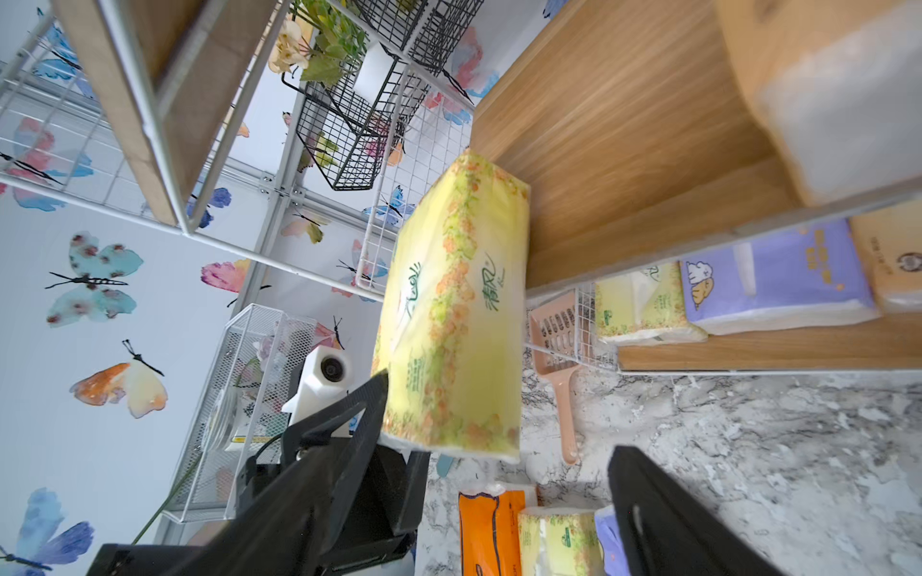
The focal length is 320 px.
To put the yellow-green tissue pack located at (638, 298) dead centre, is aiming the camera a bit more to the left the correct fix?
no

If the wrist camera were aimed at the yellow-green tissue pack located at (638, 298), which way should it pan to aim at the mid-tier yellow pack located at (453, 313), left or right?
left

If this scene were split into depth-ordered layers for compositing, would the layer for the yellow-green tissue pack located at (638, 298) sit above the layer for the mid-tier yellow pack located at (453, 313)?
no

